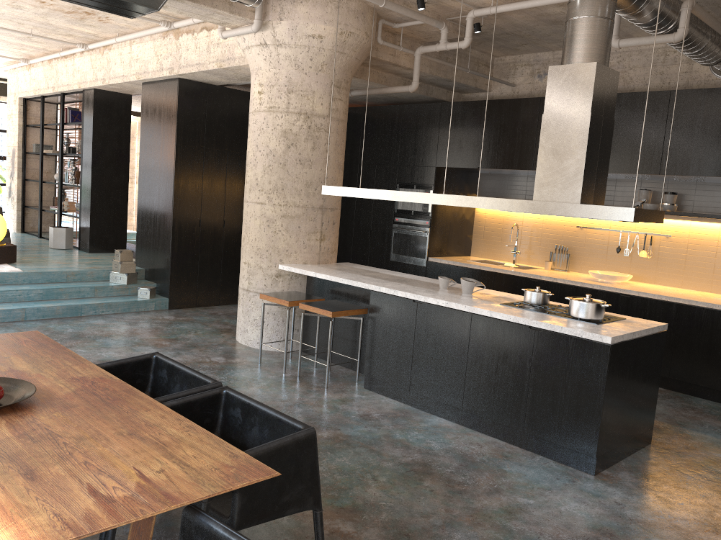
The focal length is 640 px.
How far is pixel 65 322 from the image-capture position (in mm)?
7312

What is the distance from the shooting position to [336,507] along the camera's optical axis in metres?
3.56

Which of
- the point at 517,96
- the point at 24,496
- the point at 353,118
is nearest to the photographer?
the point at 24,496

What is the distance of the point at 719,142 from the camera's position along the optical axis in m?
6.15

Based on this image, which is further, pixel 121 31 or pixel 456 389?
pixel 121 31

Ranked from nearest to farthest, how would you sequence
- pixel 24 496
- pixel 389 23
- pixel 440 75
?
pixel 24 496, pixel 389 23, pixel 440 75

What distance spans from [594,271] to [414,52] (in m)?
3.37

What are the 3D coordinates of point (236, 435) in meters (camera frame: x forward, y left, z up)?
(3.06, 0.59, -0.79)

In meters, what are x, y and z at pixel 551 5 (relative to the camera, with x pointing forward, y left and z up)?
(6.52, -1.95, 2.70)

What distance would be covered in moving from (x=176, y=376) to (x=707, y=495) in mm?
3402

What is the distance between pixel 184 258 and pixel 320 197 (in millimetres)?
2733

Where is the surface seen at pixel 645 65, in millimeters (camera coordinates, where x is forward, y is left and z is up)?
(7607, -3382, 2428)

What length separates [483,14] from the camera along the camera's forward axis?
654cm

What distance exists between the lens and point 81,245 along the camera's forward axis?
1035cm

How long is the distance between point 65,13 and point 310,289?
474 cm

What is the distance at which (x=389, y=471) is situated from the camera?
4.07 meters

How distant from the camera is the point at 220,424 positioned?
315 cm

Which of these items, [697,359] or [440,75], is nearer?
[697,359]

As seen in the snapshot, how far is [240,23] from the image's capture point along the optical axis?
20.8 ft

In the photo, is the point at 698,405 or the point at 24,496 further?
the point at 698,405

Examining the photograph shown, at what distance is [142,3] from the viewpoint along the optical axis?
493cm

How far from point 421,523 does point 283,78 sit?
4630mm

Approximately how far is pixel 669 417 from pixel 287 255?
3925 millimetres
